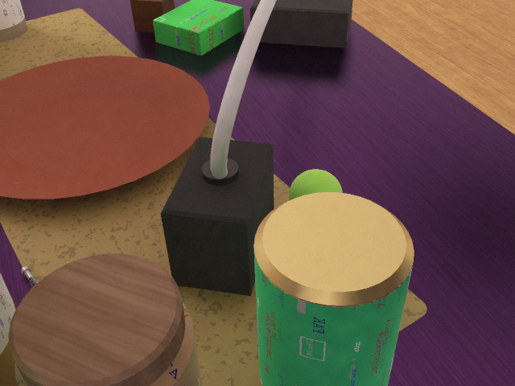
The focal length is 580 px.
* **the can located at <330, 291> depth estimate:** 244mm
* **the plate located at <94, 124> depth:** 546mm
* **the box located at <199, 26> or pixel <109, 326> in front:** pixel <109, 326>
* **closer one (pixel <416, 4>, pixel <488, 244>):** pixel <488, 244>
